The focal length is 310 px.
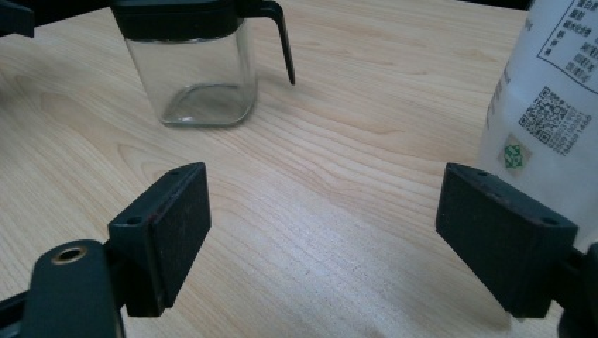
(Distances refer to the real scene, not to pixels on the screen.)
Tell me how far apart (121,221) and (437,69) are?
0.954 feet

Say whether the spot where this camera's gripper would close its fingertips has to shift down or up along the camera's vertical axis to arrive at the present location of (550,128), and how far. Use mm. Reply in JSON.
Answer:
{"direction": "up", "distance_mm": 21}

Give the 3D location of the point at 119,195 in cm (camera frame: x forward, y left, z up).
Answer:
(18.0, 10.6, -1.5)

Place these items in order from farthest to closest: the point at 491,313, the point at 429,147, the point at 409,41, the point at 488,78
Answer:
the point at 409,41
the point at 488,78
the point at 429,147
the point at 491,313

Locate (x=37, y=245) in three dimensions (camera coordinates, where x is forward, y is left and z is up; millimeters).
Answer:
(156, 134, -39)

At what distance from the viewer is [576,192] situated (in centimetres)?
9.4

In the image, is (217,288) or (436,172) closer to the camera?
(217,288)

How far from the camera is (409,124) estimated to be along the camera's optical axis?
0.729ft

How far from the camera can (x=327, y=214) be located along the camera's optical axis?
0.545 feet

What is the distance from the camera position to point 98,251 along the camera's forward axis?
0.063 m

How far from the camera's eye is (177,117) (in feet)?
0.718

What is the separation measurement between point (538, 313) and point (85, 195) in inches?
8.41

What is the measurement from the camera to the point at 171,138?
0.715ft

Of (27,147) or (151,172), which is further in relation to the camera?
(27,147)

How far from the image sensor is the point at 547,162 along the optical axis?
100 mm

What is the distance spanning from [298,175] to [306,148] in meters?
0.025

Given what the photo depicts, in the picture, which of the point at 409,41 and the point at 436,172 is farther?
the point at 409,41

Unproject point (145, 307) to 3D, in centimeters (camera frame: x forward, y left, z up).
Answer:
(7.0, 3.5, -3.2)

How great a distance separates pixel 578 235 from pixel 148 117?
257 mm

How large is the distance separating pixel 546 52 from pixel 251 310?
14.6 cm

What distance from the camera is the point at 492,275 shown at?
78mm

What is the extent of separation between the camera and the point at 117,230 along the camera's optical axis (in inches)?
2.56

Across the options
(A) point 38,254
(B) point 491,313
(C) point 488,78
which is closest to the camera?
(B) point 491,313

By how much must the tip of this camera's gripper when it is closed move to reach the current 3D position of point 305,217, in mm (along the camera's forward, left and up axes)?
(52, 5, -17)

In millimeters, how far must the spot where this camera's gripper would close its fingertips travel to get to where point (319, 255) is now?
49

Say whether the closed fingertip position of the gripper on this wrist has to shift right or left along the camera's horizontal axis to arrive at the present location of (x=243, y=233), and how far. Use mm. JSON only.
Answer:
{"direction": "left", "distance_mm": 37}

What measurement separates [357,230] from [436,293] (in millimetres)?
45
